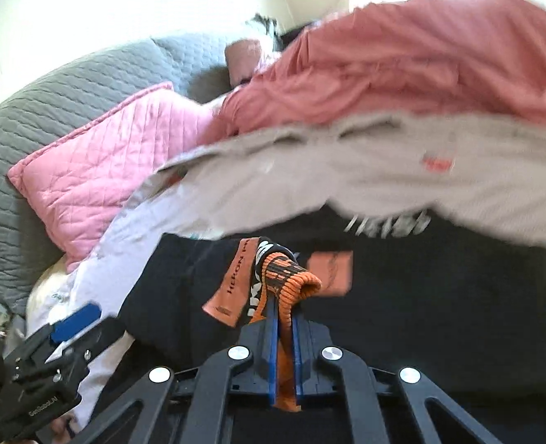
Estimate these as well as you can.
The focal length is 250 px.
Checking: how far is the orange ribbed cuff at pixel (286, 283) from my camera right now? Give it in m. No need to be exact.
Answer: 0.11 metres or so.
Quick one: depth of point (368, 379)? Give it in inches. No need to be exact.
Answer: Around 2 inches.
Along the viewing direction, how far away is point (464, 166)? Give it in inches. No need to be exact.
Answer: Maybe 12 inches.
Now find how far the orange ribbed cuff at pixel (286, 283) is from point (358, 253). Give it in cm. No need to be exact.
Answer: Looks like 15 centimetres.
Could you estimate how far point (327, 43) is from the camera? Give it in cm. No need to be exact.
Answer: 51 centimetres from the camera.
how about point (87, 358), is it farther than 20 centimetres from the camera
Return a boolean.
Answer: False
